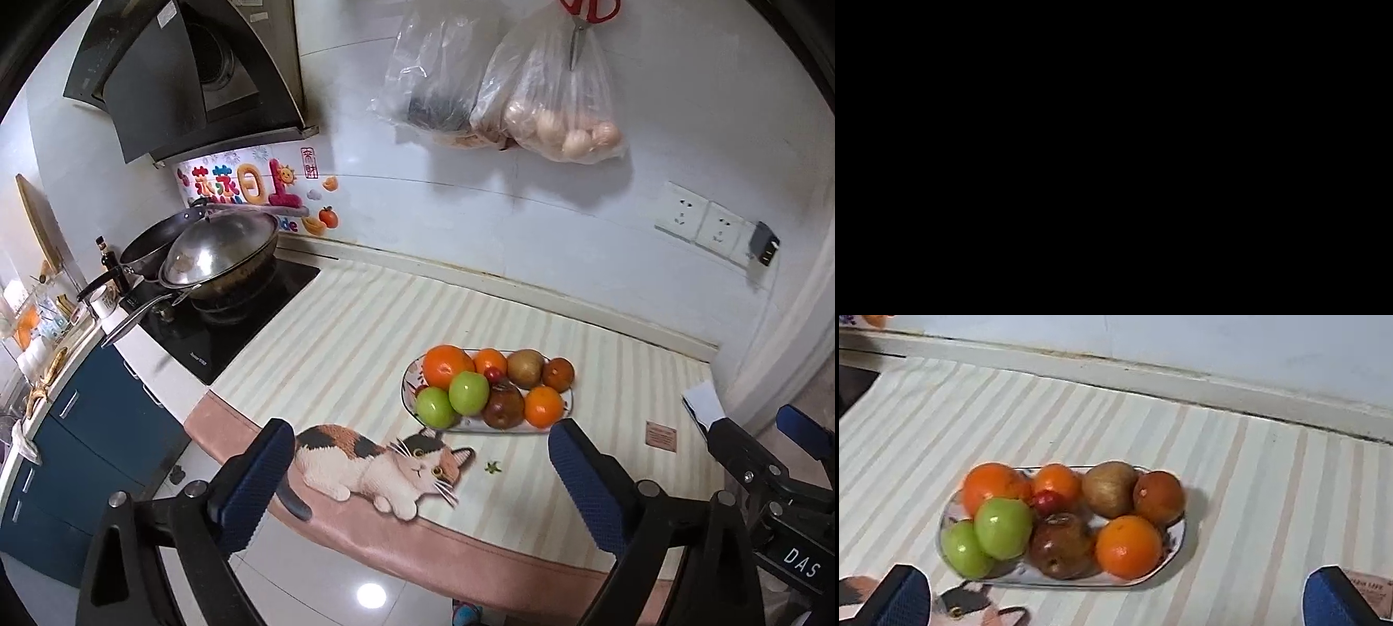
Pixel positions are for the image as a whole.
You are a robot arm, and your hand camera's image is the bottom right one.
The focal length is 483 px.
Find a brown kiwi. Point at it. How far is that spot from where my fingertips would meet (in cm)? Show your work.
Where the fingertips would meet: at (1118, 568), depth ≈ 12.9 cm
Brown kiwi: at (1108, 488), depth ≈ 49.3 cm
Forward = object depth - fingertip depth = 49.3 - 12.9 = 36.4 cm
Right of the fingertips ≈ -0.6 cm
Down from the fingertips ≈ 1.7 cm
Straight-line distance = √(forward² + right² + down²) = √(36.4² + (-0.6)² + 1.7²) = 36.4 cm
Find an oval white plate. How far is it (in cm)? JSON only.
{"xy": [1178, 538], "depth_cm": 48.0}
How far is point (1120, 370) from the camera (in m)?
0.680
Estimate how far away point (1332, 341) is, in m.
0.524
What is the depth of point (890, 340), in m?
0.846
